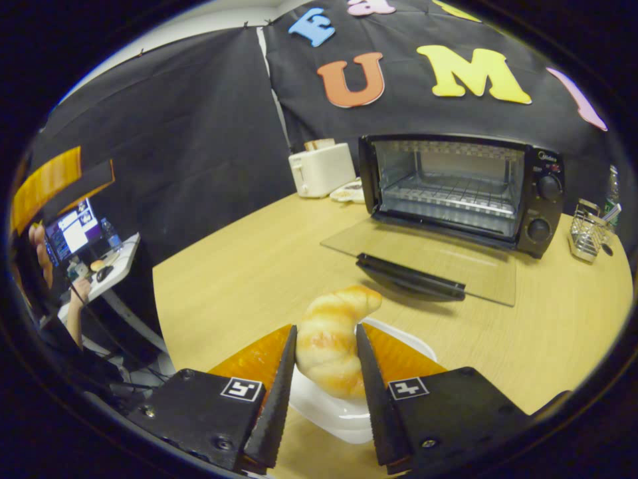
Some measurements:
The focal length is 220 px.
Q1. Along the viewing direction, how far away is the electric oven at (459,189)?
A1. The depth is 16.0 inches.

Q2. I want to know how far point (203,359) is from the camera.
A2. Maybe 8.2 inches.

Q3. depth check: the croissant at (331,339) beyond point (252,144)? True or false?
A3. False.

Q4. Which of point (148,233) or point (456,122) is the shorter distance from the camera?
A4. Point (456,122) is nearer the lens.

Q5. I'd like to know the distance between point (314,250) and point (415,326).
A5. roughly 9.4 inches

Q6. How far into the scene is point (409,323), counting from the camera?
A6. 8.3 inches, roughly.

